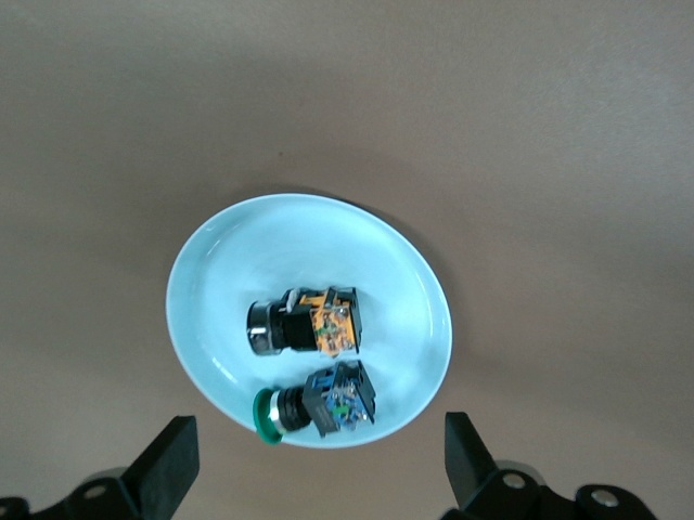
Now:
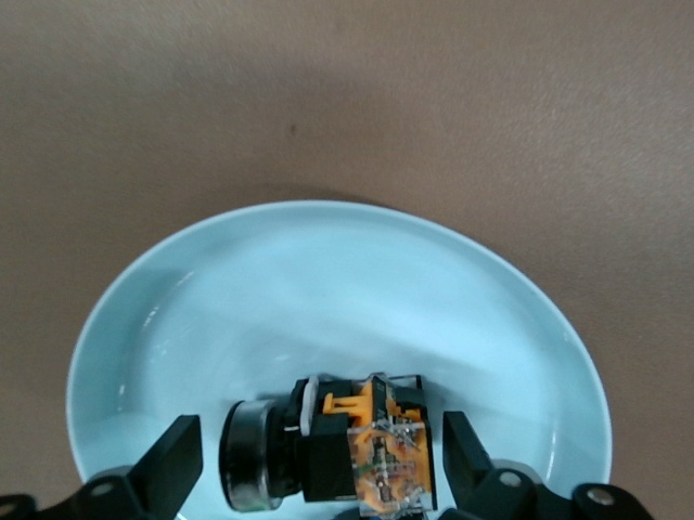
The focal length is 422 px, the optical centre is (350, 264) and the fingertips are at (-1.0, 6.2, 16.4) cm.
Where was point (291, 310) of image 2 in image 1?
[283, 251]
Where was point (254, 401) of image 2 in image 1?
[263, 301]
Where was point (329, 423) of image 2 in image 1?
[301, 307]
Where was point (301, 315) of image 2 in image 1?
[289, 254]
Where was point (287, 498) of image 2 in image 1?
[284, 349]
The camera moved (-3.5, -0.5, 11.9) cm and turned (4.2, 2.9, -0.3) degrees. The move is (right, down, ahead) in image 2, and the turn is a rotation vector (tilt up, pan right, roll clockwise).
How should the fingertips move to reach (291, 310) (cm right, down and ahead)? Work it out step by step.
In image 1: (283, 251)
Lens distortion: small
Corrected for the turn = (283, 251) rotated by (-4.2, -2.9, 0.3) degrees = (261, 282)
Shift in x = 261 - 291 = -30 px
Pixels from centre = 261 - 350 = -89 px
Depth = (focal length * move right - pixels from centre * move ahead) / shift = (422 * (-3.5) - (-89) * 11.9) / (-30) = (-1477 - (-1059.1)) / (-30) = -417.9 / (-30) = 13.9 cm
Right of the camera = (x - centre x) * depth / focal length = (291 - 350) * 13.9 / 422 = -1.9 cm
Down from the camera = (y - centre y) * depth / focal length = (310 - 264) * 13.9 / 422 = 1.5 cm
Offset = (right, down, depth) - fingertips = (-1.9, 1.5, 13.9) - (-1.0, 6.2, 16.4) = (-0.9, -4.7, -2.5) cm
Would the fingertips close on that exact spot? no
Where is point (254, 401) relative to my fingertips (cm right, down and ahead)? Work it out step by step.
In image 1: (263, 301)
Lens distortion: small
Corrected for the turn = (263, 301) rotated by (-4.2, -2.9, 0.3) degrees = (239, 333)
Shift in y = 333 - 401 = -68 px
Pixels from centre = 333 - 264 = 69 px
Depth = (focal length * move down - pixels from centre * move ahead) / shift = (422 * (-0.5) - 69 * 11.9) / (-68) = (-211 - 821.1) / (-68) = -1032.1 / (-68) = 15.2 cm
Right of the camera = (x - centre x) * depth / focal length = (254 - 350) * 15.2 / 422 = -3.5 cm
Down from the camera = (y - centre y) * depth / focal length = (401 - 264) * 15.2 / 422 = 4.9 cm
Offset = (right, down, depth) - fingertips = (-3.5, 4.9, 15.2) - (-1.0, 6.2, 16.4) = (-2.5, -1.3, -1.2) cm
Would the fingertips close on that exact spot? maybe
